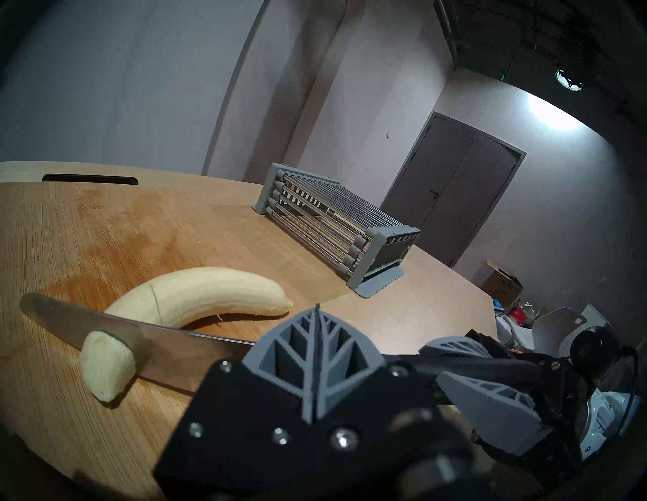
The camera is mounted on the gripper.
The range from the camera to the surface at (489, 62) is 334.7 cm.
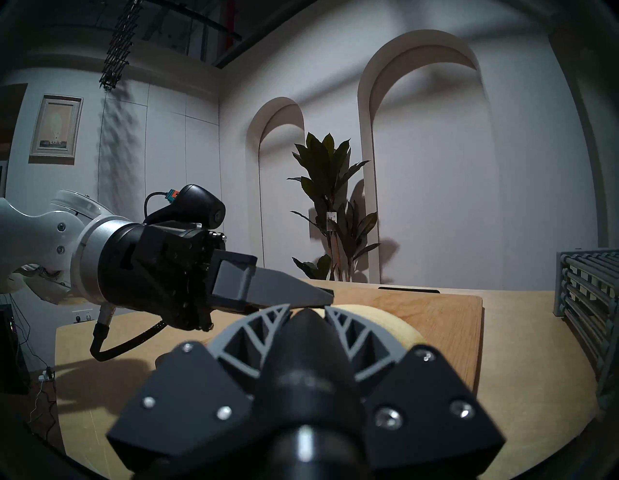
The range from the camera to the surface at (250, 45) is 238.6 cm.
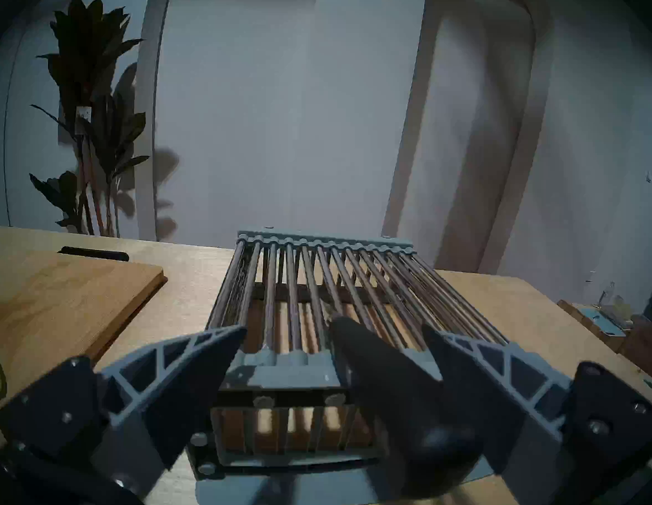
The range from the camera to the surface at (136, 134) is 114.4 cm.
